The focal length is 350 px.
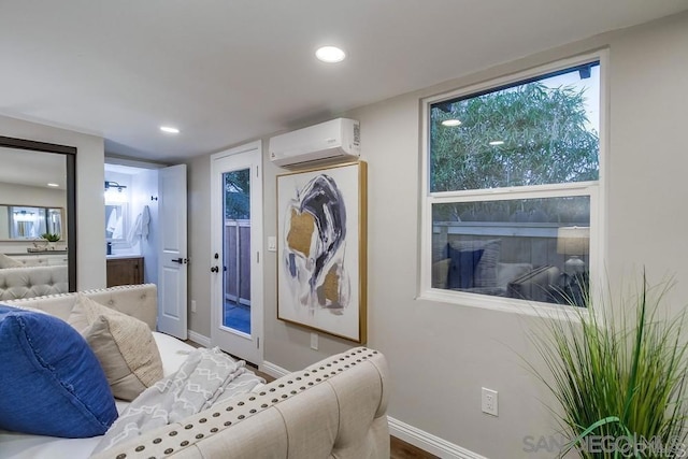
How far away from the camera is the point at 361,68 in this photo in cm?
183

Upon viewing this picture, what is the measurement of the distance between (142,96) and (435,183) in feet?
6.33

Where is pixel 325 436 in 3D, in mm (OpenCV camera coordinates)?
(-49, 539, 900)

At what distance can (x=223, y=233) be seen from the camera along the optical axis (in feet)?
12.0

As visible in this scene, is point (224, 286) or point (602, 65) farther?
point (224, 286)

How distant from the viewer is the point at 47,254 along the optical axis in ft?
9.08

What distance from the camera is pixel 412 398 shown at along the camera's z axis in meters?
2.13

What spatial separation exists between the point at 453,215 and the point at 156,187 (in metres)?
3.89

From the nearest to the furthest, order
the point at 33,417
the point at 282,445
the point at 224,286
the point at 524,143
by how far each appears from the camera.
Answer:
the point at 282,445
the point at 33,417
the point at 524,143
the point at 224,286

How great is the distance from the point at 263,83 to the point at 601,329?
82.9 inches

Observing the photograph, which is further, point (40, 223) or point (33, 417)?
point (40, 223)

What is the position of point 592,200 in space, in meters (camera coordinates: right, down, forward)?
(1.14, -0.13, 1.59)

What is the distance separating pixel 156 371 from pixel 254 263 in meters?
1.84

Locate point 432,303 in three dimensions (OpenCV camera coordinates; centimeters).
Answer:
(52, 44, 204)

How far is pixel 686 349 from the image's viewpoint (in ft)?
4.44

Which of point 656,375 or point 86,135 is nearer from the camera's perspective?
point 656,375

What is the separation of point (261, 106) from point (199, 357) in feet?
5.49

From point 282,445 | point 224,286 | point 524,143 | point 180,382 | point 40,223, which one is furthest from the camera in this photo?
point 224,286

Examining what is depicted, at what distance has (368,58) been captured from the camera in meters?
1.72

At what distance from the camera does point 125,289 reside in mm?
2254

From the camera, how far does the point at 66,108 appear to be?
243 cm

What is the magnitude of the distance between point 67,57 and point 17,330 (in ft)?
4.58

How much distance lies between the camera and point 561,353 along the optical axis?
1.48m
